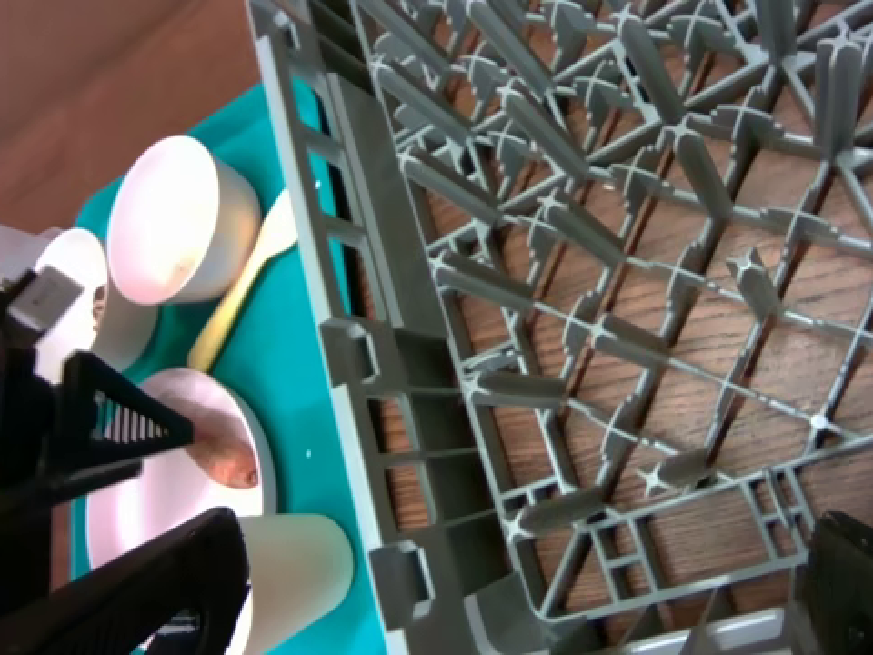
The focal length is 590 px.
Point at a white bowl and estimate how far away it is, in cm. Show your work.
Location: (184, 219)
Endpoints: (144, 302), (215, 159)
Size in pixels = sqrt((215 - 144)**2 + (302 - 159)**2) = 160 px
Physical size ~ 10.9 cm
Depth = focal length * physical size / size in pixels = 590 * 10.9 / 160 = 40.2 cm
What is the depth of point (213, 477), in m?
0.375
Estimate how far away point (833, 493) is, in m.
0.242
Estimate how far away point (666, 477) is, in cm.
18.6
